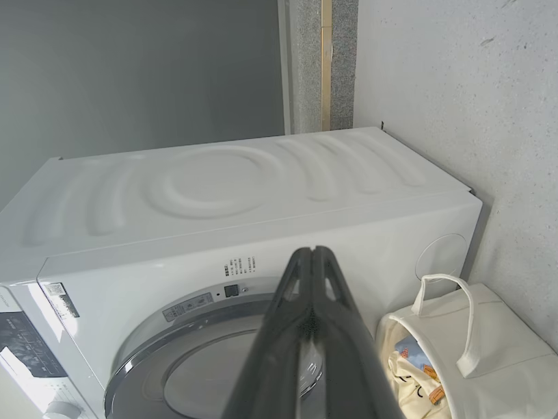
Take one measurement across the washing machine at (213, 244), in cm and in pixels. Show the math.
Actual size ≈ 86.9 cm
Edge pixels: (16, 381), (379, 130)
Apparent size = √((379 - 16)² + (381 - 130)²) = 441 px
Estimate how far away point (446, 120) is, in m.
0.694
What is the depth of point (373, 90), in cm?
98.3
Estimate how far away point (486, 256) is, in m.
0.632
